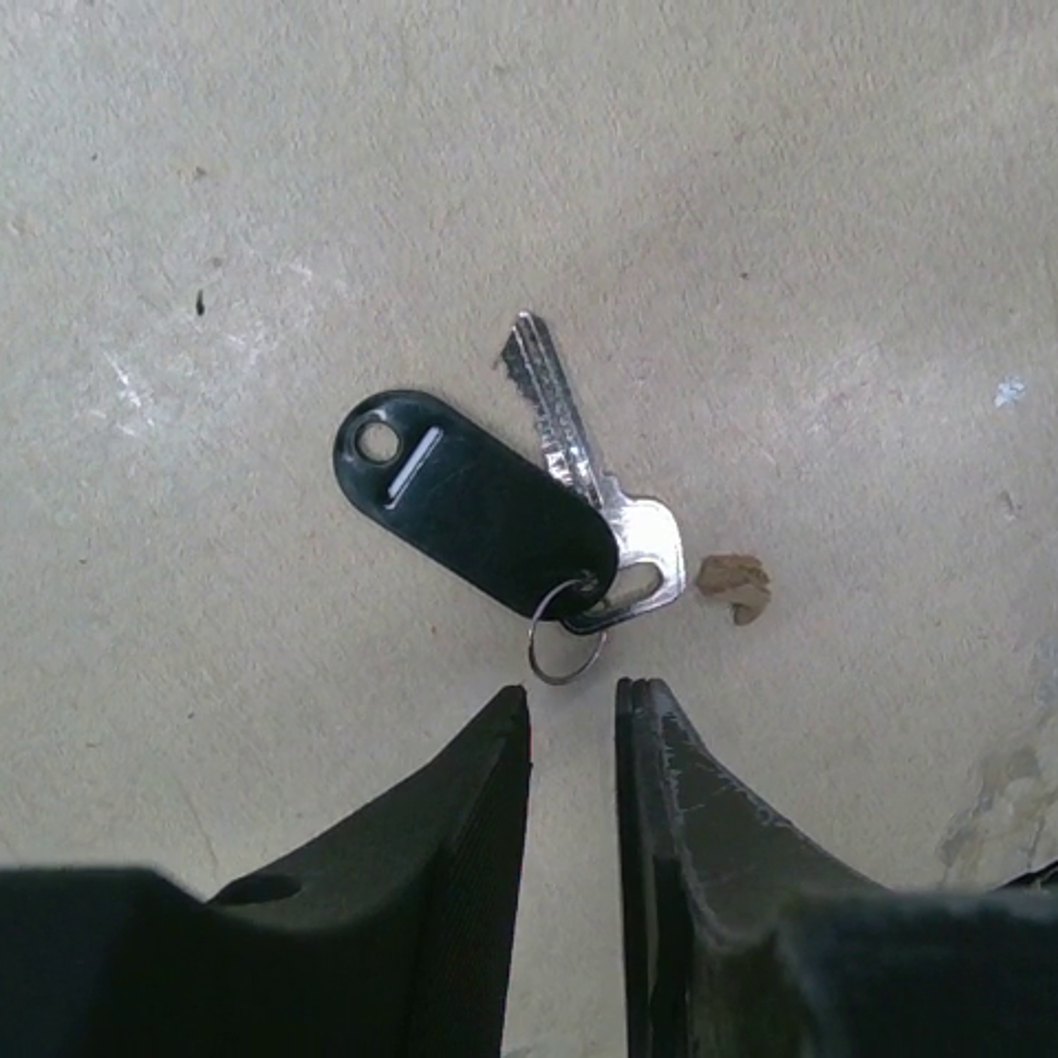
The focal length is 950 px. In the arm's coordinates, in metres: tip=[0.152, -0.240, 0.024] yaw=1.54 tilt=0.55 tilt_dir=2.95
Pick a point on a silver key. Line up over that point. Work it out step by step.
Silver key: at (644, 523)
Spot straight below the gripper: (580, 652)
Offset right in the image ≈ 0.011 m
Offset up in the image ≈ 0.023 m
Image right, in the arm's axes = (cos(yaw), sin(yaw)) = (cos(1.54), sin(1.54)) = (0.031, 1.000)
Image up, in the arm's axes = (-sin(yaw), cos(yaw)) = (-1.000, 0.031)
Move = offset right × image right + offset up × image up = 0.011 × (0.031, 1.000) + 0.023 × (-1.000, 0.031) = (-0.023, 0.012) m
New position = tip + move = (0.152, -0.240) + (-0.023, 0.012) = (0.129, -0.228) m
Distance to move = √((-0.023)² + 0.012²) = 0.026 m
Lined up already (within 0.02 m)? 0.026 ≥ 0.02, so no
